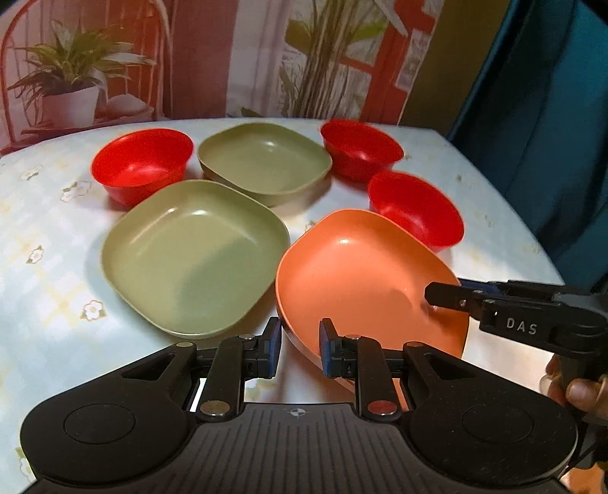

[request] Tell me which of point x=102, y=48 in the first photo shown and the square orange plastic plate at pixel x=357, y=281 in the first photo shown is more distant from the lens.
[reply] point x=102, y=48 in the first photo shown
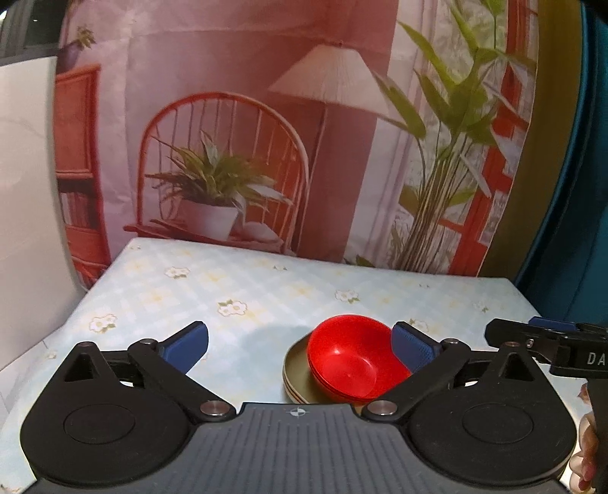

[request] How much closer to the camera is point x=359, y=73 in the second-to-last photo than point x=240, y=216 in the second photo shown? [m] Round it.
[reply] 0.16 m
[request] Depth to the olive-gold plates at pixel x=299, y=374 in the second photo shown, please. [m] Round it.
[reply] 0.30 m
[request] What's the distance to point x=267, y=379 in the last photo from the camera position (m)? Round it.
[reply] 0.32 m
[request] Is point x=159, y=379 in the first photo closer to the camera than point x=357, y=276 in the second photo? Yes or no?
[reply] yes
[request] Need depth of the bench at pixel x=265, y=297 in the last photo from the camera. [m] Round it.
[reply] 0.46 m
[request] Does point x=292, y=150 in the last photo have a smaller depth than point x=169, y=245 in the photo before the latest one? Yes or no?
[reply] no
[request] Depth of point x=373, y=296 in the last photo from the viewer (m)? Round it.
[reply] 0.50 m
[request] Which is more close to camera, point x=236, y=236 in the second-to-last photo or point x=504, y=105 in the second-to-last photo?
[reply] point x=236, y=236 in the second-to-last photo
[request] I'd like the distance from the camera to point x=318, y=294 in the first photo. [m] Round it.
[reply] 0.19 m
